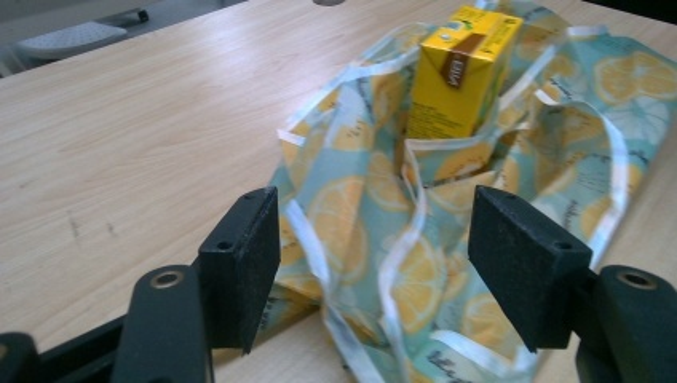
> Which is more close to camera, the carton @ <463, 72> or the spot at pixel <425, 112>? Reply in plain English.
Measured from the camera, the closer of the carton @ <463, 72> and the spot at pixel <425, 112> is the carton @ <463, 72>.
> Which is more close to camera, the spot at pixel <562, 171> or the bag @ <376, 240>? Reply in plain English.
Measured from the camera, the closer of the spot at pixel <562, 171> and the bag @ <376, 240> is the bag @ <376, 240>.
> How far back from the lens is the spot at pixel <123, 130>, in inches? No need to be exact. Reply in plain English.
The spot at pixel <123, 130> is at a depth of 13 in.
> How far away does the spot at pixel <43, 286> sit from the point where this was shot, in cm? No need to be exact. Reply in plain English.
In this image, the depth of the spot at pixel <43, 286> is roughly 22 cm.
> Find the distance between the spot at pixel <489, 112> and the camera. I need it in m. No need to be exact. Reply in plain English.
The camera sees the spot at pixel <489, 112> at a depth of 0.22 m.
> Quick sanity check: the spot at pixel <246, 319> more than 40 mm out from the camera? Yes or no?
Yes
